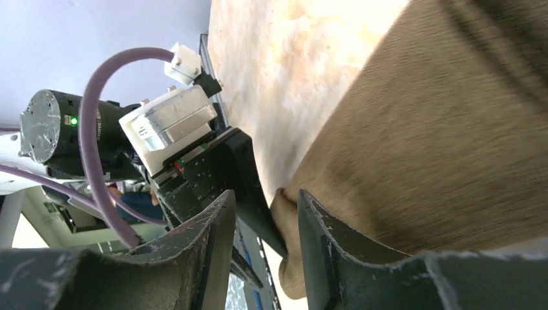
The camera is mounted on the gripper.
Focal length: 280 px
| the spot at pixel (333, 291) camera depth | 2.5 in |
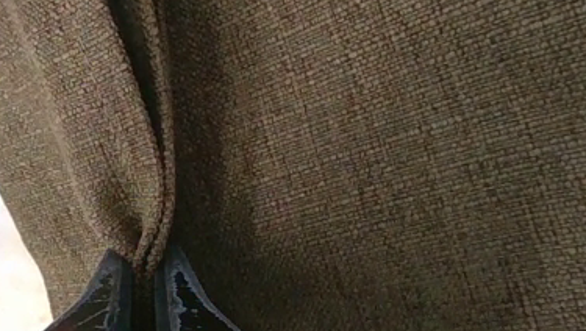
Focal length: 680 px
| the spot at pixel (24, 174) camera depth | 6.1 in |
